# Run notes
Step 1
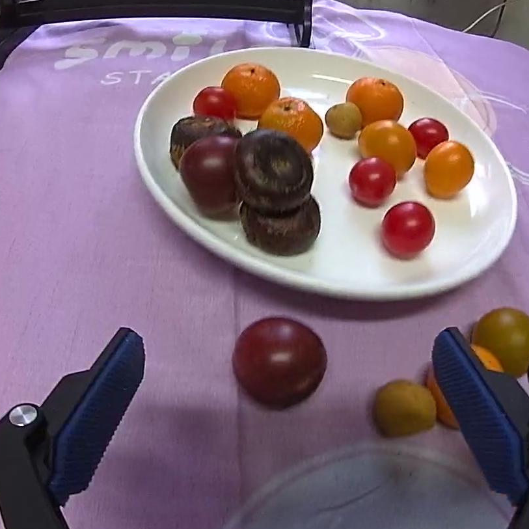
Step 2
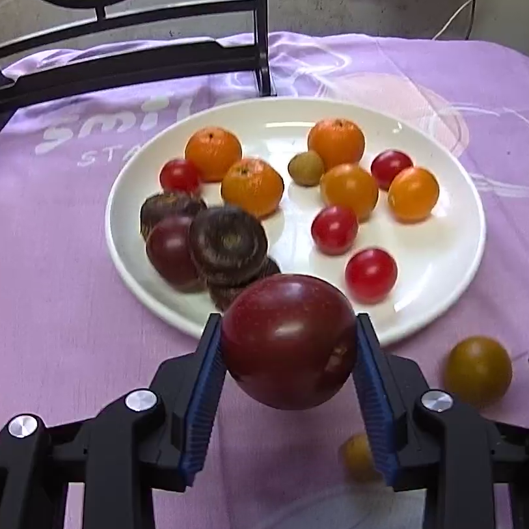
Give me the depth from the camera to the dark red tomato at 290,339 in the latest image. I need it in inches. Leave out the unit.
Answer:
3.7
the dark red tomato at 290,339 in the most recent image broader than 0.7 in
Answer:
Yes.
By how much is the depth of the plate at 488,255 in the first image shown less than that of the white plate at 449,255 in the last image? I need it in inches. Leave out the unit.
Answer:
2.0
